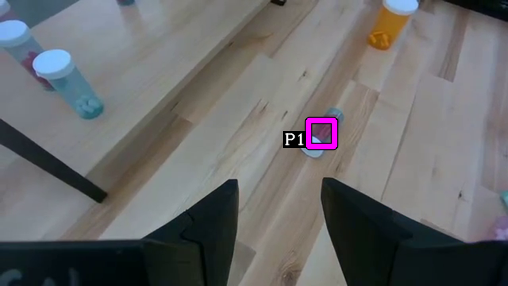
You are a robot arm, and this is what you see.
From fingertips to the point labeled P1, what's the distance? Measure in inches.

approximately 7.5 in

